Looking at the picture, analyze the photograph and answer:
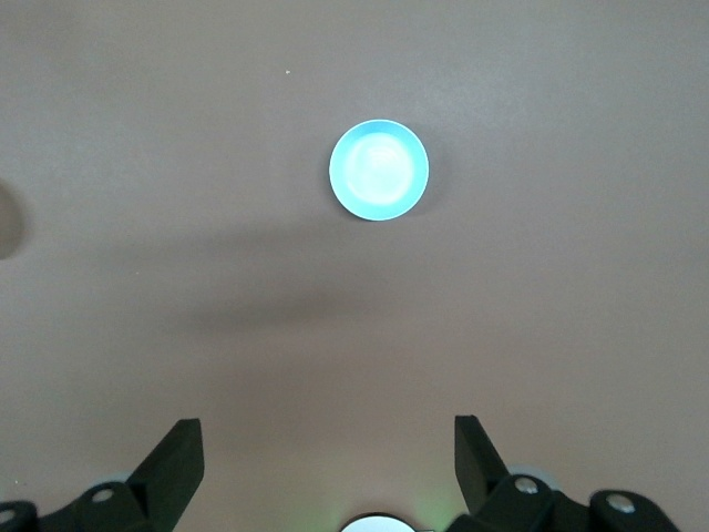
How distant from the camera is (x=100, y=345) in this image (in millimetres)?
641

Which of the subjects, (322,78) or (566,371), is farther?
(566,371)

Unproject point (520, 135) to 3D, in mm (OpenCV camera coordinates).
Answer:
(208, -168, 545)

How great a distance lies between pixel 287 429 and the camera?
0.663m

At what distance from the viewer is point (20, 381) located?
66.2 cm

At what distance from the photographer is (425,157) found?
524 mm

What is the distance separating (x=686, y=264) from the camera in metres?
0.573

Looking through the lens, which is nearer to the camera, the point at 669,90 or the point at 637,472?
the point at 669,90

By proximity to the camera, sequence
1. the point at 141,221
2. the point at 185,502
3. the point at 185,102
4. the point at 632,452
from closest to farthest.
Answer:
1. the point at 185,502
2. the point at 185,102
3. the point at 141,221
4. the point at 632,452

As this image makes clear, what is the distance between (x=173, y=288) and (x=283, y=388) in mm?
217

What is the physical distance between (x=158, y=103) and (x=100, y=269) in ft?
0.823

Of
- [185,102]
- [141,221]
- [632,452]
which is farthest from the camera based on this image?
[632,452]

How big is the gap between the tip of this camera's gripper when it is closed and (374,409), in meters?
0.509

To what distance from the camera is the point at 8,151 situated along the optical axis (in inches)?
22.67

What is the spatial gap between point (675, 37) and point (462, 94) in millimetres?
256

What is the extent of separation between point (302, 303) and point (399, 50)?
1.162ft

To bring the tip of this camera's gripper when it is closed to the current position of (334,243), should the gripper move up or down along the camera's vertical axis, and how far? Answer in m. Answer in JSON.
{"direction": "up", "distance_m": 0.093}

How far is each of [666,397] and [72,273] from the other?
884mm

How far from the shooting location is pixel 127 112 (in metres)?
0.558

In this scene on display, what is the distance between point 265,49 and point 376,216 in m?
0.250

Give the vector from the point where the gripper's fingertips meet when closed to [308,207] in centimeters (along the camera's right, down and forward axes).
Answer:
(-5.5, -14.0, 41.5)

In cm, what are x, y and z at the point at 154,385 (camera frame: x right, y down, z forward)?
(-31.1, 18.0, 65.4)

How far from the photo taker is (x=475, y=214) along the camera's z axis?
1.875 feet

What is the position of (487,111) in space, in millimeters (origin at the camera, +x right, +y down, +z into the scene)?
(165, -198, 540)

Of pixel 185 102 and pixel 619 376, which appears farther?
pixel 619 376

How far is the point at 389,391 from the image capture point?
63.9 cm

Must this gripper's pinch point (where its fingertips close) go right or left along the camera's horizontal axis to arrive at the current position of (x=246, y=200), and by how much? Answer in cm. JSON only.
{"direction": "left", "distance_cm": 13.9}
